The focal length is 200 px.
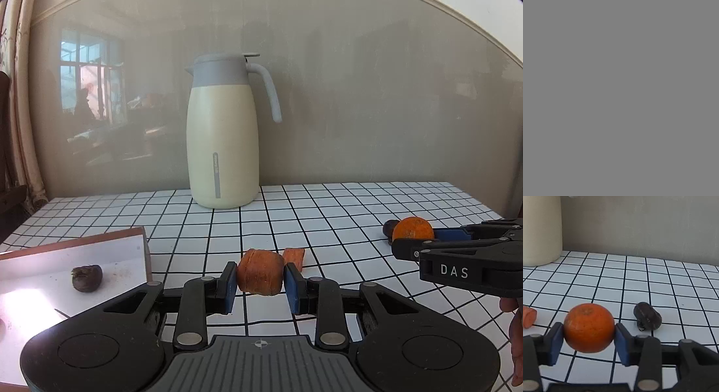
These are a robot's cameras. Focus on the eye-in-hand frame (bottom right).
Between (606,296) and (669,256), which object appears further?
(669,256)

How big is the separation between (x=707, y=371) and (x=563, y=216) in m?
0.497

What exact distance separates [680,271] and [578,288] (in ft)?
0.762

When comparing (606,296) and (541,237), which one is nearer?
(606,296)

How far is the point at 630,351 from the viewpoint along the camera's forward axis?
3.96 inches

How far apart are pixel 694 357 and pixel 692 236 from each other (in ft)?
1.515

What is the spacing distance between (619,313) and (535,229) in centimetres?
23.5

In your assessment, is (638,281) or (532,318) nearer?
(532,318)

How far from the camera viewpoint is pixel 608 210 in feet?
1.522

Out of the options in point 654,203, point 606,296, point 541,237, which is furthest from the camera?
point 654,203

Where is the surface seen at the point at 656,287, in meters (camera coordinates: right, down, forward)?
(0.067, -0.011, 0.379)

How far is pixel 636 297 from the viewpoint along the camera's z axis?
0.347m

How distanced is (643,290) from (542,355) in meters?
0.291

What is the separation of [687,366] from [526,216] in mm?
386

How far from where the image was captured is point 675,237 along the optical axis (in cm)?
48.7

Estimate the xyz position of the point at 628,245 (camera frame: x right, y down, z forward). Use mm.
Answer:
(19, -122, 506)

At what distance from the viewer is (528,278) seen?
0.366m

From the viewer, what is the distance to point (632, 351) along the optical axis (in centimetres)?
10.0

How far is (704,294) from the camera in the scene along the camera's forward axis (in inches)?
14.66

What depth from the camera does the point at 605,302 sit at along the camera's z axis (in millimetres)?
326

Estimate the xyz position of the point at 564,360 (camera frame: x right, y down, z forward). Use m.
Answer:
(-0.063, 0.078, 0.222)

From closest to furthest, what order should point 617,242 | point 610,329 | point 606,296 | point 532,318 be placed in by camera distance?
point 610,329, point 532,318, point 606,296, point 617,242

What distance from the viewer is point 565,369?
8.29 inches
